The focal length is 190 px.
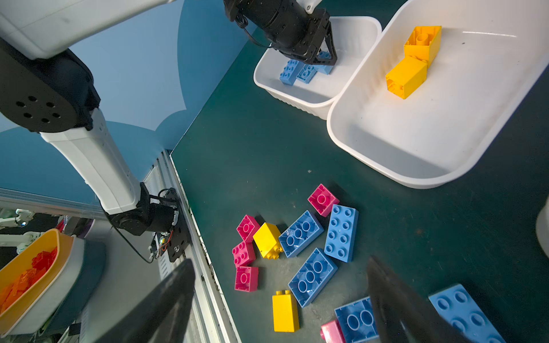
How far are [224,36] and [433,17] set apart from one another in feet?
1.877

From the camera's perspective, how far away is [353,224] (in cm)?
25.4

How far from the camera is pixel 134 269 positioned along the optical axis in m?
0.537

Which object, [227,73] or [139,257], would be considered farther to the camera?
[227,73]

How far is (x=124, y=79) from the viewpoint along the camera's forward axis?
1.846 ft

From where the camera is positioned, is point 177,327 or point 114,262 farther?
point 114,262

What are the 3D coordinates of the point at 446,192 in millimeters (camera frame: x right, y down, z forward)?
(200, 38, 225)

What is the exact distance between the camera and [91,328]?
550 mm

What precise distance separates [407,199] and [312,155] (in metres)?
0.154

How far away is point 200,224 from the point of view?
0.451 meters

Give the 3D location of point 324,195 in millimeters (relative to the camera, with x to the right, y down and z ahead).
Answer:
(75, 54, 297)

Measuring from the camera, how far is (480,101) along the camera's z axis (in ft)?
0.772

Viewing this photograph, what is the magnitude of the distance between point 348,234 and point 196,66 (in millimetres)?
652

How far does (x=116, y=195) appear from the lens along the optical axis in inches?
14.03

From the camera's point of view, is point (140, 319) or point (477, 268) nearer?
point (140, 319)

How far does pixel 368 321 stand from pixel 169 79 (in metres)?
0.728

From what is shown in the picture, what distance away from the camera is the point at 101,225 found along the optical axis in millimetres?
714
